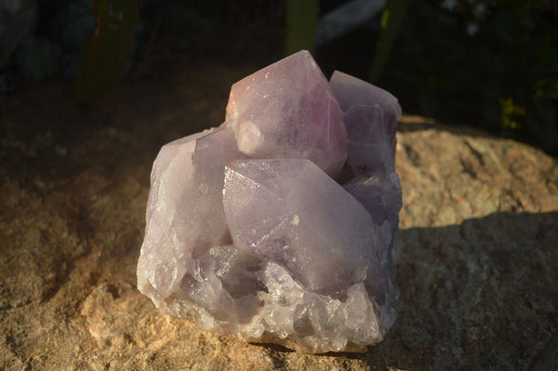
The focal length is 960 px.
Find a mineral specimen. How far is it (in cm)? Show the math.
Location: (280, 213)
Edges: (230, 333), (338, 73)
Size in the image = √((338 − 230)² + (333 − 73)²) = 282 px
Real size ≈ 12.5 cm
Depth = focal length × real size / size in the image = 960 × 12.5 / 282 = 42.6 cm
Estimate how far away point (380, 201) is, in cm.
43.7
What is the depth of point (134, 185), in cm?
54.5
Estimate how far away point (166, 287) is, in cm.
42.6
